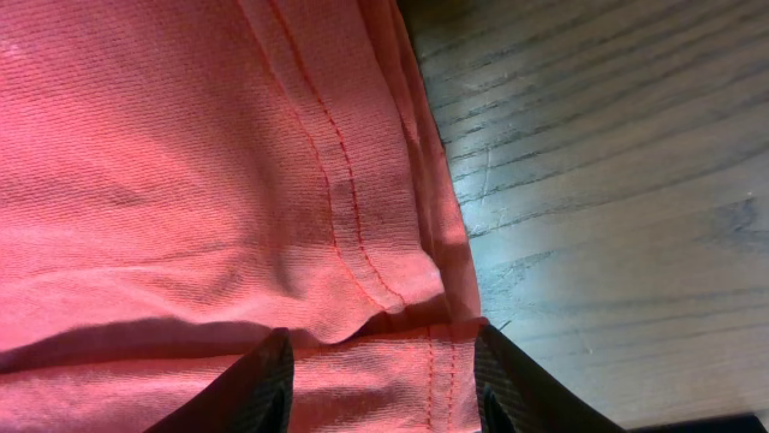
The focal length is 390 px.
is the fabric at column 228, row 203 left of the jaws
yes

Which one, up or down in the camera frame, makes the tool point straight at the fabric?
up

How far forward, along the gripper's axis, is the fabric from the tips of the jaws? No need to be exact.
~10 mm

